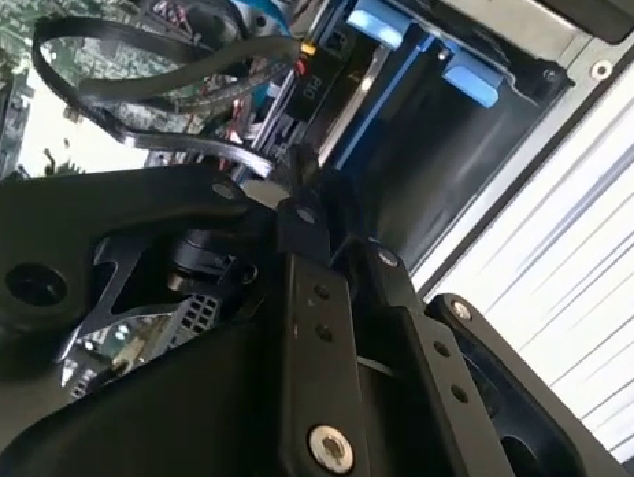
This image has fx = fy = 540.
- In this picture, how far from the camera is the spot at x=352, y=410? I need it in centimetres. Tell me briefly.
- The spot at x=352, y=410 lies at roughly 7.5 cm from the camera.
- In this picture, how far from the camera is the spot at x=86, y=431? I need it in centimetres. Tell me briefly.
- The spot at x=86, y=431 lies at roughly 6.1 cm from the camera.
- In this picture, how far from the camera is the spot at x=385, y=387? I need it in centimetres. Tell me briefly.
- The spot at x=385, y=387 lies at roughly 9.2 cm from the camera.
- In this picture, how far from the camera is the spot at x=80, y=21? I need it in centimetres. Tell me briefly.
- The spot at x=80, y=21 lies at roughly 29.3 cm from the camera.
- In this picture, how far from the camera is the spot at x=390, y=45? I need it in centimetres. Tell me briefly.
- The spot at x=390, y=45 lies at roughly 14.7 cm from the camera.
